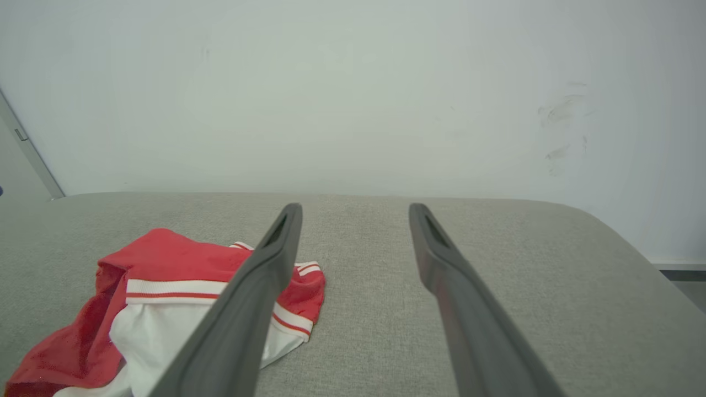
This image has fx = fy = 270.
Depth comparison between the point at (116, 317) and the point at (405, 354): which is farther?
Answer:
the point at (405, 354)
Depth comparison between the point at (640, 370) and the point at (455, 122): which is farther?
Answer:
the point at (455, 122)
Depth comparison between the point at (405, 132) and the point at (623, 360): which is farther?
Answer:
the point at (405, 132)
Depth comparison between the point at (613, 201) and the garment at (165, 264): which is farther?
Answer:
the point at (613, 201)
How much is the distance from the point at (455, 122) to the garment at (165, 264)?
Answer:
about 55.7 cm
